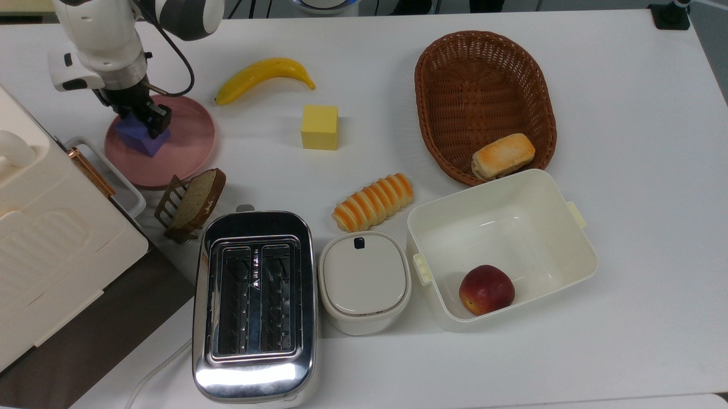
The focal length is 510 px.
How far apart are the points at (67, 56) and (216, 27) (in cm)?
21.2
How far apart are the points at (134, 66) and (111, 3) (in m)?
0.117
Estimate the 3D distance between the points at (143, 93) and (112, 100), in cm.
4.7
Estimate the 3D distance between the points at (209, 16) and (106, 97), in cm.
23.0
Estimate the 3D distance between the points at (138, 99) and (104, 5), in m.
0.204
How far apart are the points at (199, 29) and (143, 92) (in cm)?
16.9
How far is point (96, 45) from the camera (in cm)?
64.9
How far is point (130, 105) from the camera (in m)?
0.792
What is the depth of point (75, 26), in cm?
62.1
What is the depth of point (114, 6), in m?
0.621
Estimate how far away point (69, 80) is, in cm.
70.6
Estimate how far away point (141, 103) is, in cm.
80.6
